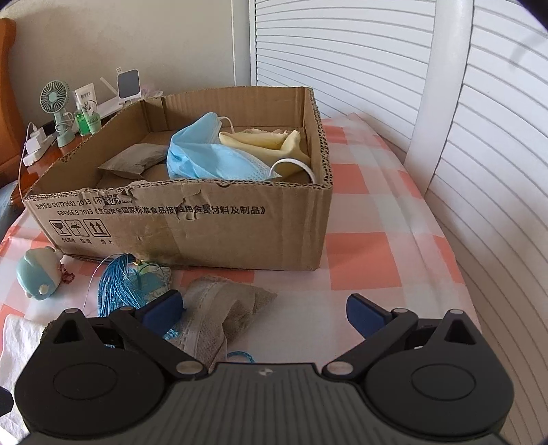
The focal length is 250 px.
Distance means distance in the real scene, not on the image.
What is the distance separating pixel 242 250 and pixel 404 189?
20.4cm

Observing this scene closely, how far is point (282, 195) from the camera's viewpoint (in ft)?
0.437

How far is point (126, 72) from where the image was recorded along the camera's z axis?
1.694 feet

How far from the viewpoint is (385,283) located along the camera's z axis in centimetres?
17.5

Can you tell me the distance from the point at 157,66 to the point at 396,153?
2.696 feet

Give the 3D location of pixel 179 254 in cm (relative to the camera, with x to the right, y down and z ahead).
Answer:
(-6.2, 1.4, 17.6)

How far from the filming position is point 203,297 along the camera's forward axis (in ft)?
0.475

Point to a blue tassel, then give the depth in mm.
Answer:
[115,288], 142 mm

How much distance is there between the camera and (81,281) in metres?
0.183

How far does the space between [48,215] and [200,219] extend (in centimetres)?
14.2

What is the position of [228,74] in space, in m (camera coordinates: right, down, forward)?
(-0.142, -0.600, 0.820)

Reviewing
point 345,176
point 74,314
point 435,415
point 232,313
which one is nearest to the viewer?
point 435,415

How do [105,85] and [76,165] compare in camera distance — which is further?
[105,85]

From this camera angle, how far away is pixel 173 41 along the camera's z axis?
65.5 cm

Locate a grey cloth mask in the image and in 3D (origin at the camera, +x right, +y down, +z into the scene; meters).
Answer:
(219, 312), at (-0.026, 0.043, 0.135)

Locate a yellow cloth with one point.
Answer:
(267, 144)

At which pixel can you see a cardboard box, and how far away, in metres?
(192, 223), 0.152 metres

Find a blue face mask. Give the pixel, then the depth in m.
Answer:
[209, 157], 0.190 m

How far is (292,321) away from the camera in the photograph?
0.161 meters

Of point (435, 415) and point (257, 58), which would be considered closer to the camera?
point (435, 415)

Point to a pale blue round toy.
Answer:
(38,274)

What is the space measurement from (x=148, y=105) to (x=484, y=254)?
49.8cm

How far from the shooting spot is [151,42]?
625 millimetres
